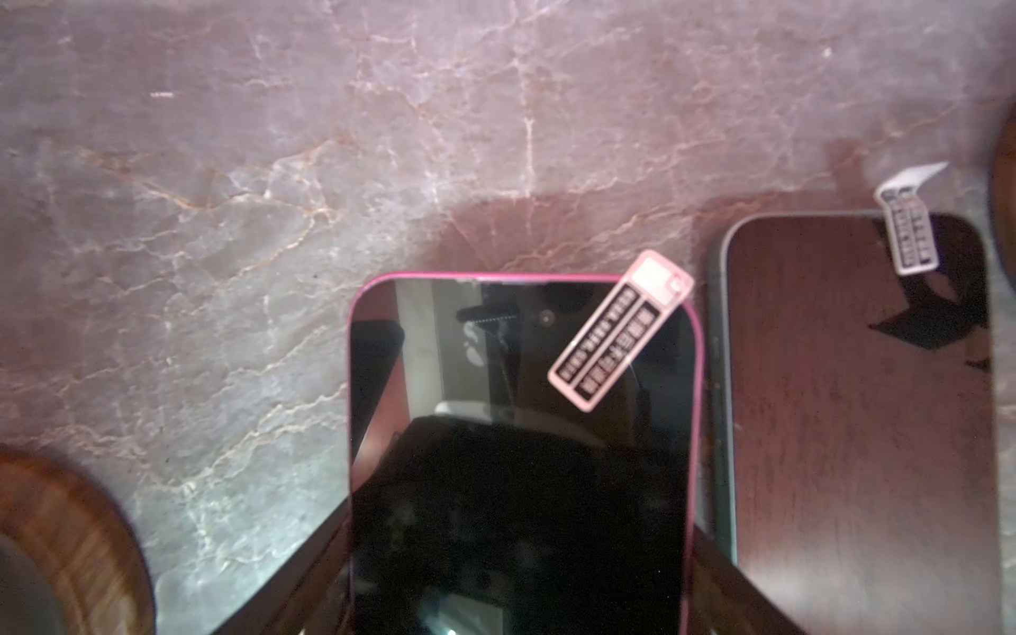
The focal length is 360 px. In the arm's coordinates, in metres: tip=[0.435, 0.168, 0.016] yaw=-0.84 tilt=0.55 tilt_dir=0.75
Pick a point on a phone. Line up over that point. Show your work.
Phone: pixel (852, 351)
Where the gripper would land: (498, 503)
Error right in the image ≈ 0.094 m
Error up in the image ≈ 0.039 m
Image right, in the arm's axes = (cos(yaw), sin(yaw)) = (cos(-0.84), sin(-0.84)) = (0.667, -0.745)
Image up, in the arm's axes = (-sin(yaw), cos(yaw)) = (0.745, 0.667)
Move = error right × image right + error up × image up = 0.094 × (0.667, -0.745) + 0.039 × (0.745, 0.667) = (0.092, -0.044) m
New position = tip + move = (0.435, 0.168) + (0.092, -0.044) = (0.527, 0.124) m
Distance to move = √(0.092² + (-0.044)²) = 0.102 m
Already lined up (within 0.02 m)? 0.102 ≥ 0.02, so no
